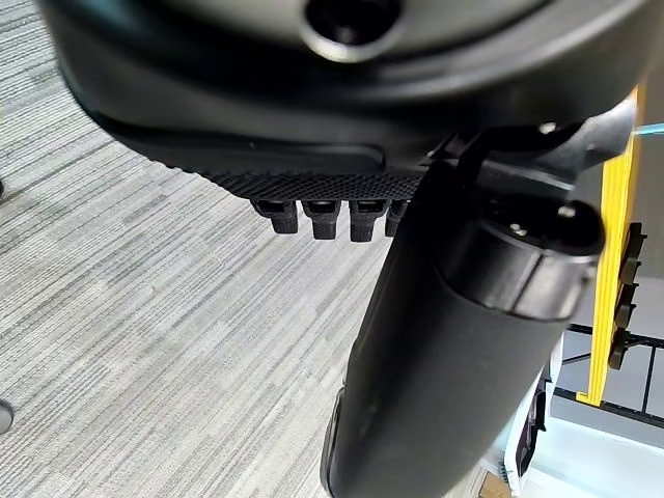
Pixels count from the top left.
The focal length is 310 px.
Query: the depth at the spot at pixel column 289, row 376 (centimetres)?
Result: 85.2 cm
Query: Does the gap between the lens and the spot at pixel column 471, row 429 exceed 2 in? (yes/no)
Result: yes
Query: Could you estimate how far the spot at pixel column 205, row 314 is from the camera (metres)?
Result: 0.672 m
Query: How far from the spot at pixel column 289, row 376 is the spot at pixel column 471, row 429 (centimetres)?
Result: 83.1 cm
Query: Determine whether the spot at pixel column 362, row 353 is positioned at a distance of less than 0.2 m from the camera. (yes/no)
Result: yes
